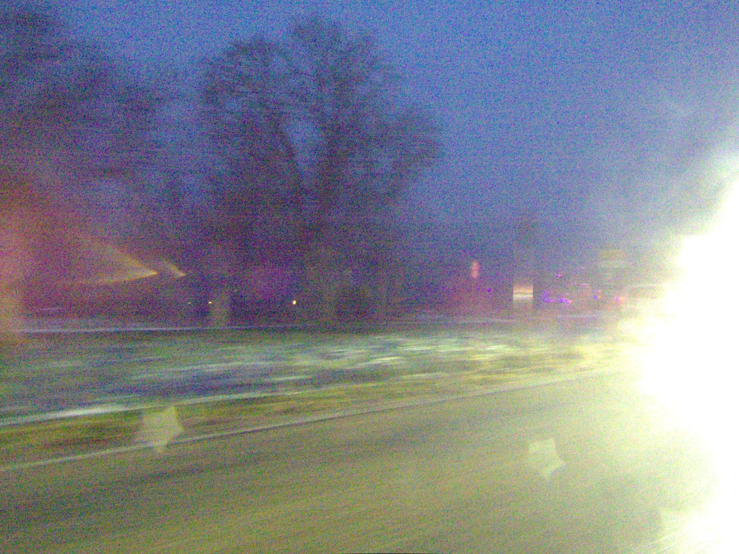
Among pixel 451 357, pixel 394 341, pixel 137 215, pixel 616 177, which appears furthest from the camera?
pixel 137 215

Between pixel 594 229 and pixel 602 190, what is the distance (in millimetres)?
1232

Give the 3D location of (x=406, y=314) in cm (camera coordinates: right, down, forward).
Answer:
(179, 173, 2158)

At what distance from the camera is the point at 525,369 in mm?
7246

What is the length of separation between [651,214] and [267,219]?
11.8 meters

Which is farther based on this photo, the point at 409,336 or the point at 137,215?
the point at 137,215

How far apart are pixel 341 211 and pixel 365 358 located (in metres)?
8.40

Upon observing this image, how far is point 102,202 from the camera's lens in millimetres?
13538

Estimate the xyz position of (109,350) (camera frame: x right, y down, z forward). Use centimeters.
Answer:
(-516, 141, 934)

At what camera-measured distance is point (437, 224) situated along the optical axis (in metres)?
20.1

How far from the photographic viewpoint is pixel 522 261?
315 inches

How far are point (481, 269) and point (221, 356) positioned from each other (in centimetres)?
2717

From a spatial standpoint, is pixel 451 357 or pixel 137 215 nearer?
pixel 451 357

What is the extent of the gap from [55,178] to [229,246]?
434 centimetres

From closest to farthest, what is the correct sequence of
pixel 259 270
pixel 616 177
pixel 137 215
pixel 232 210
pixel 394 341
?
pixel 394 341 → pixel 232 210 → pixel 616 177 → pixel 259 270 → pixel 137 215

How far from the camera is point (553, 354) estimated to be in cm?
817

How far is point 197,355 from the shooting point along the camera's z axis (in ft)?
28.0

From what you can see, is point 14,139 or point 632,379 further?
point 14,139

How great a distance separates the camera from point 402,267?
21199mm

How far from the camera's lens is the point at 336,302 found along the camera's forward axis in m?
23.1

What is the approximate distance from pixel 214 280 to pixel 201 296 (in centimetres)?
55

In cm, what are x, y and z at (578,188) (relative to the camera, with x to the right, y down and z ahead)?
(697, -283, 1477)

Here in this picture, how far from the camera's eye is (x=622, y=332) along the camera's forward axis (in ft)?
36.2
